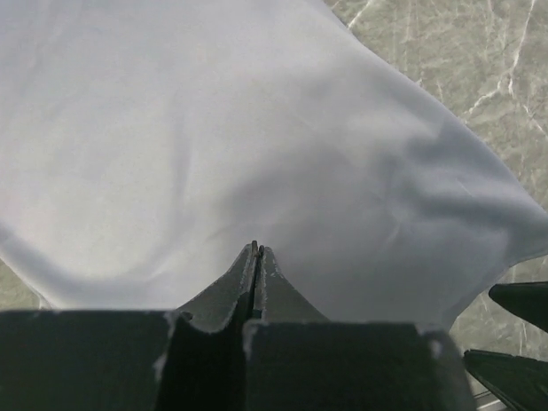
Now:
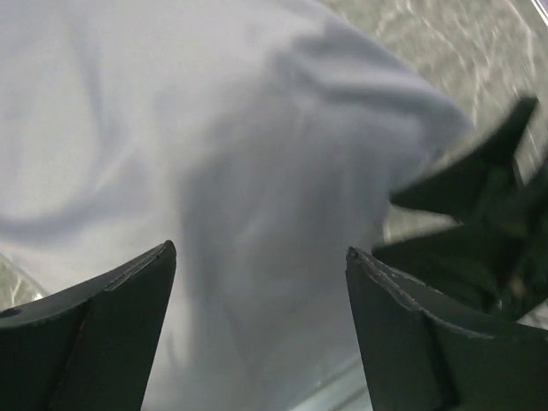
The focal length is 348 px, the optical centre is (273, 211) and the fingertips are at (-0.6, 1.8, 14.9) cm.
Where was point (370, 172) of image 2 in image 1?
[452, 284]
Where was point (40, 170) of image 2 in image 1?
[105, 235]
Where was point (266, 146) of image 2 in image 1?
[352, 258]
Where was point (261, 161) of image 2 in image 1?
[343, 274]
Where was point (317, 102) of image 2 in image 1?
[414, 213]
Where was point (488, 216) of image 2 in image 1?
out of view
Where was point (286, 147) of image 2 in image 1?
[373, 262]
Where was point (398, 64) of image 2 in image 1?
[502, 171]
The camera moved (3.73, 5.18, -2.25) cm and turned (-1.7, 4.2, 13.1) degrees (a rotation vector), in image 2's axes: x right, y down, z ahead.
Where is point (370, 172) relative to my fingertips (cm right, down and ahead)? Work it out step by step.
Same point in image 1: (452, 284)
Lens distortion: small
Corrected for the turn = (452, 284) rotated by (1.7, -4.2, -13.1) degrees = (431, 233)
Shift in x = 431 - 370 = 61 px
Pixels from centre = 431 - 273 = 158 px
Depth = (focal length * move right - pixels from centre * move ahead) / shift = (348 * 3.73 - 158 * (-2.25)) / 61 = (1298.04 - (-355.5)) / 61 = 1653.54 / 61 = 27.1 cm
Right of the camera = (x - centre x) * depth / focal length = (370 - 273) * 27.1 / 348 = 7.6 cm
Down from the camera = (y - centre y) * depth / focal length = (172 - 211) * 27.1 / 348 = -3.0 cm
From the fingertips = (right, down, depth) - fingertips = (7.6, -3.0, 27.1) - (-0.6, 1.8, 14.9) = (8.2, -4.8, 12.2) cm
Between the fingers? no
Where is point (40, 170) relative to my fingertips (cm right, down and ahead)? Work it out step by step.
Same point in image 1: (105, 235)
Lens distortion: small
Corrected for the turn = (105, 235) rotated by (1.7, -4.2, -13.1) degrees = (82, 267)
Shift in y = 267 - 170 = 97 px
Pixels from centre = 267 - 211 = 56 px
Depth = (focal length * move down - pixels from centre * move ahead) / shift = (348 * 5.18 - 56 * (-2.25)) / 97 = (1802.64 - (-126)) / 97 = 1928.64 / 97 = 19.9 cm
Right of the camera ≈ -13.5 cm
Down from the camera ≈ -2.4 cm
From the fingertips = (right, down, depth) - fingertips = (-13.5, -2.4, 19.9) - (-0.6, 1.8, 14.9) = (-12.9, -4.2, 5.0) cm
Between the fingers? no
